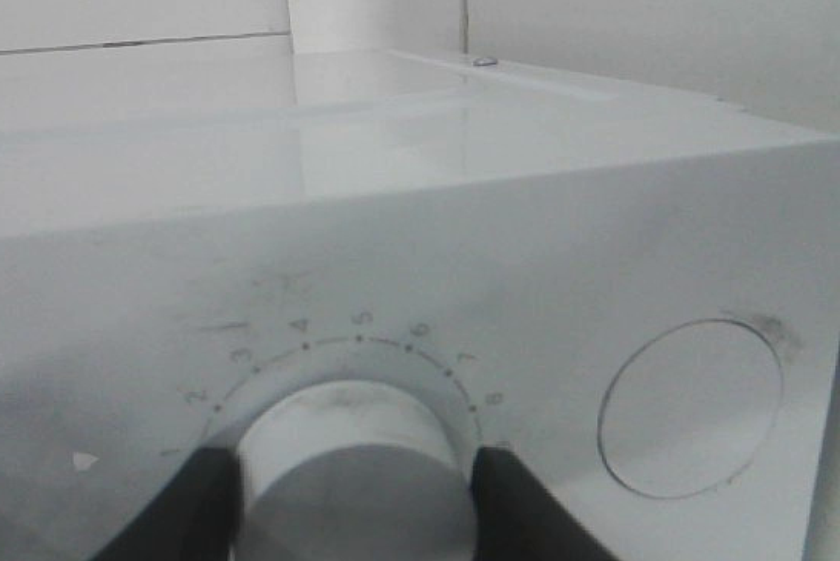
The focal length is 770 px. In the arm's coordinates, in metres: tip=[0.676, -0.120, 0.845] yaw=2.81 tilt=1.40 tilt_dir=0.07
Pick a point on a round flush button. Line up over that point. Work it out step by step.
Round flush button: pixel (690, 408)
Where the gripper would land: (584, 474)
Error right in the picture ≈ -0.005 m, ignoring height (the point only appears right of the landing spot because of the viewpoint)
Error up in the picture ≈ 0.007 m
Picture right, in the arm's axes = (cos(yaw), sin(yaw)) = (cos(2.81), sin(2.81)) = (-0.946, 0.326)
Picture up, in the arm's axes = (-sin(yaw), cos(yaw)) = (-0.326, -0.946)
Move = error right * picture right + error up * picture up = -0.005 * (-0.946, 0.326) + 0.007 * (-0.326, -0.946) = (0.002, -0.008) m
Goal = tip + move = (0.676, -0.120) + (0.002, -0.008) = (0.678, -0.128) m
Length of the move = sqrt(0.002^2 + (-0.008)^2) = 0.008 m
Lined up already (within 0.02 m)? 0.008 < 0.02, so yes
